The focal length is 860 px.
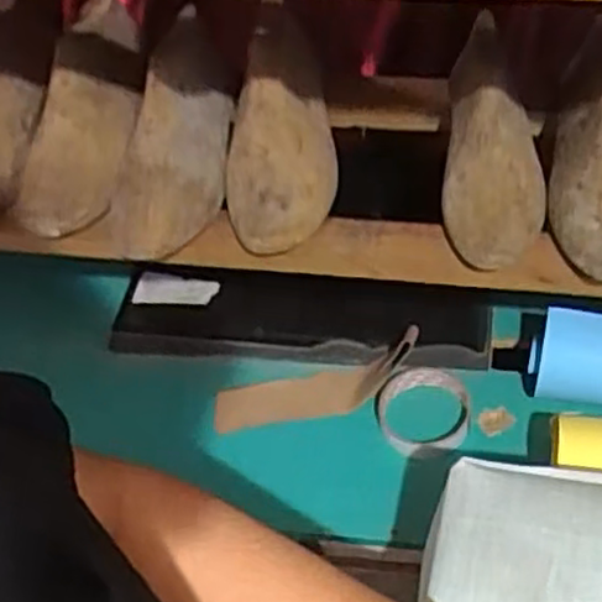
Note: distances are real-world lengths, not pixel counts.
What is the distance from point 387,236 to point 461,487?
197 mm

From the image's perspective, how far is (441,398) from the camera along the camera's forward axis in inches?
30.49

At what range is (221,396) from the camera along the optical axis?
82.1 cm

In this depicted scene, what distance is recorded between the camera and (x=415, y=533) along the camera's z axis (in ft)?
2.290

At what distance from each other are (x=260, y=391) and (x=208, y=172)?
22.9 cm

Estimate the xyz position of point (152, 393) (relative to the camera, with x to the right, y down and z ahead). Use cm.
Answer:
(-13.7, 9.0, 83.7)

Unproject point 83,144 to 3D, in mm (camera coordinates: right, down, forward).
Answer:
(-163, -117, 718)

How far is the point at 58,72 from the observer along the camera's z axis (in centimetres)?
69.7

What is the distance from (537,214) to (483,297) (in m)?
0.230

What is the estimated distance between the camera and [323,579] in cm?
40.3

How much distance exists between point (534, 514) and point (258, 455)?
1.006 feet

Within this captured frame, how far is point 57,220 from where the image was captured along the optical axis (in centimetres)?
65.3

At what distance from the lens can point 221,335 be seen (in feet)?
2.838

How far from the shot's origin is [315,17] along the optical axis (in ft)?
2.367

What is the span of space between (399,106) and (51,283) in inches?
17.20

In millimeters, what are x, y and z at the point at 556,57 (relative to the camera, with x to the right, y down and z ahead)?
(211, -198, 716)

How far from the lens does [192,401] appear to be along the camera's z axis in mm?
826
